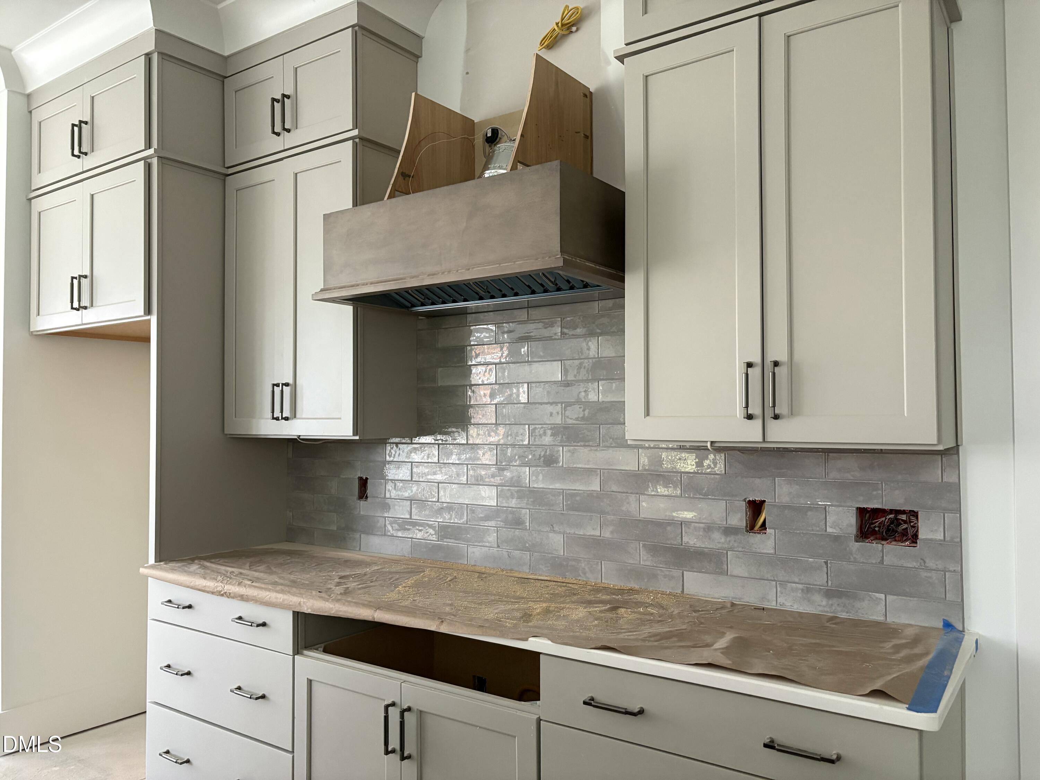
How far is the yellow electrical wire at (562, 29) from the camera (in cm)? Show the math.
Opposite edges: (578, 6), (548, 48)
Real size ≈ 17.3 cm
Size in the image = √((578 − 548)² + (48 − 6)²) = 52 px
Focal length ≈ 780 px
Distance = focal length × real size / size in the image = 780 × 17.3 / 52 = 259.5 cm
